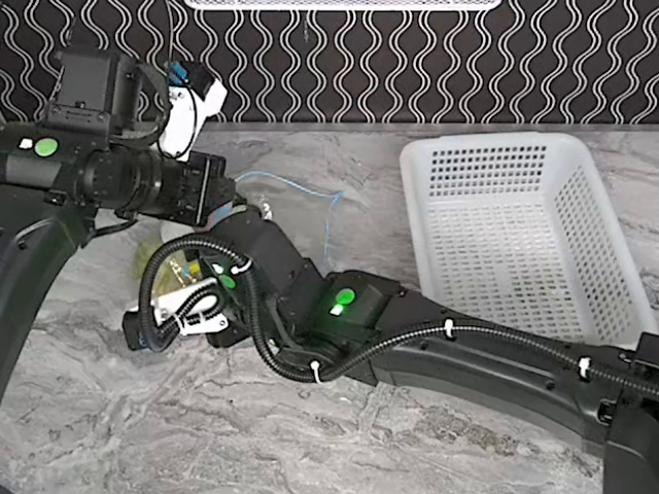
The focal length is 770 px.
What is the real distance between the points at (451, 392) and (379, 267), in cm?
52.2
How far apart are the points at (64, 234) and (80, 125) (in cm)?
10.7
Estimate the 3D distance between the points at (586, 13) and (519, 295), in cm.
42.5
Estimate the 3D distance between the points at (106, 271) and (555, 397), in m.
0.712
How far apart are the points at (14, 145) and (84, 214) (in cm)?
6.7
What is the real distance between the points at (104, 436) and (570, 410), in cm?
60.3
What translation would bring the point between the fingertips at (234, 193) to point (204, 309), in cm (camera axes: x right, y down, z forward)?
-1.8, 10.6, -8.7
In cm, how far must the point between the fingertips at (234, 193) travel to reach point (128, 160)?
16.3
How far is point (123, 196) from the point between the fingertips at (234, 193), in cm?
16.6
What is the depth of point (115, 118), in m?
0.616
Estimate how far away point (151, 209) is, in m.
0.670
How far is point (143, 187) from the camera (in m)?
0.647
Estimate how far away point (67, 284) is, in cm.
105.7
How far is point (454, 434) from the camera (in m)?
0.916
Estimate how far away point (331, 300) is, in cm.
61.8
